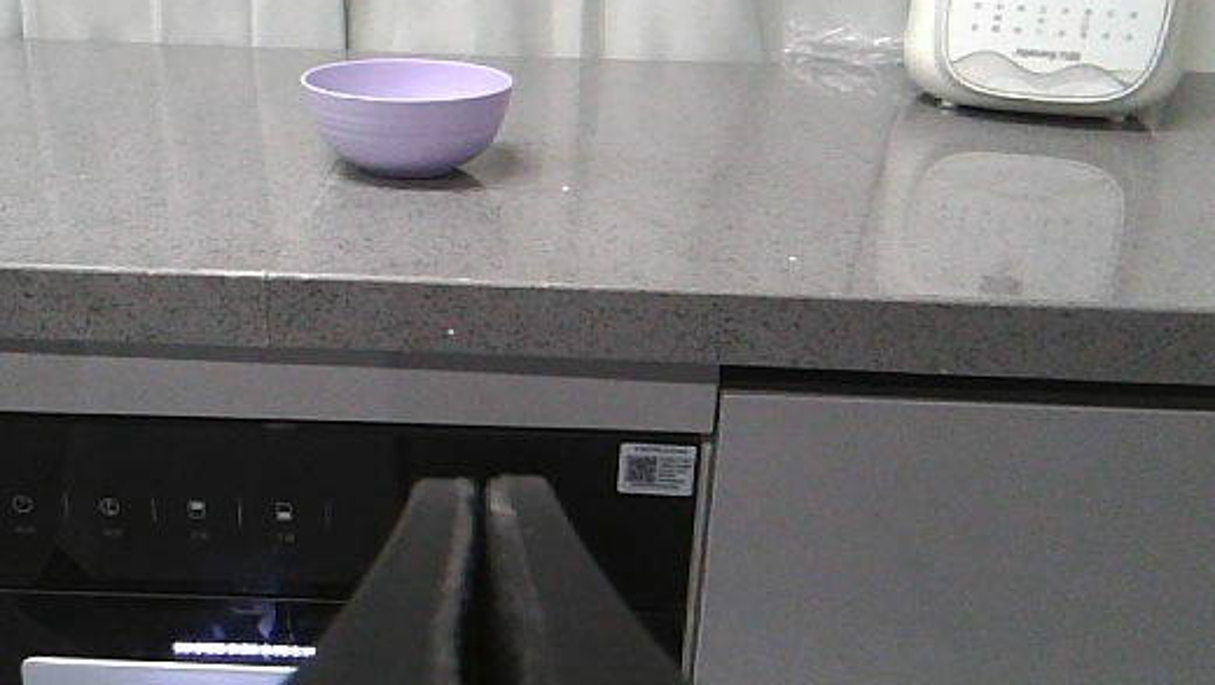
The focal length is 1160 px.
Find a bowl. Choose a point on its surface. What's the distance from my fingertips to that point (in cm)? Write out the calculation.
Where the fingertips would meet: at (485, 568), depth ≈ 12.0 cm
Bowl: at (405, 118), depth ≈ 67.2 cm
Ahead = object depth - fingertip depth = 67.2 - 12.0 = 55.2 cm
Right of the fingertips ≈ -4.6 cm
Down from the fingertips ≈ -12.3 cm
Distance = √(ahead² + right² + down²) = √(55.2² + (-4.6)² + (-12.3)²) = 56.7 cm
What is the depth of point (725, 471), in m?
0.606
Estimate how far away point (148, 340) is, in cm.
57.6
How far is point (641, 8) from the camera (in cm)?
114.9
